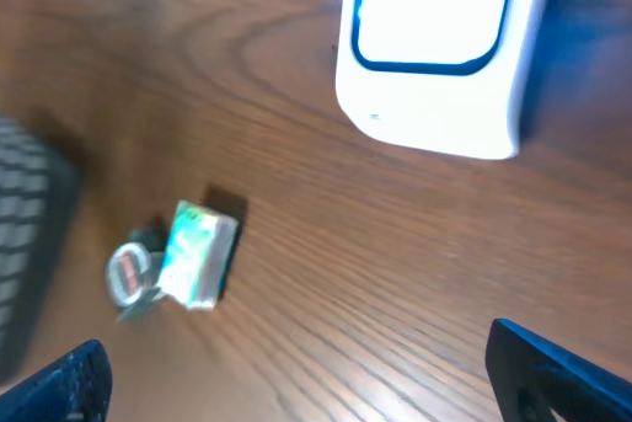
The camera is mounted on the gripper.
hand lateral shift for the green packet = left 68mm
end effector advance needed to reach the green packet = 194mm
